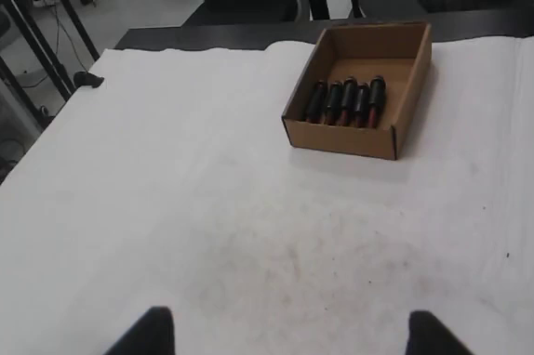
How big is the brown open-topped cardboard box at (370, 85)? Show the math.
Physical size ≈ 13.9 cm
Edge pixels: (299, 76), (420, 92)
Size in the image = √((420 - 299)² + (92 - 76)²) = 122 px
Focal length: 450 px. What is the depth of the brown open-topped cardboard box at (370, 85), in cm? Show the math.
Depth = focal length · physical size / size in the image = 450 · 13.9 / 122 = 51.3 cm
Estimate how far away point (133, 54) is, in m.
0.771
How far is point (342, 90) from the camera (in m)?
0.524
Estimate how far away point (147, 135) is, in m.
0.606
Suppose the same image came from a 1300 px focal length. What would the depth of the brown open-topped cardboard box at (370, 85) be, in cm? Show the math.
Depth = focal length · physical size / size in the image = 1300 · 13.9 / 122 = 148.1 cm
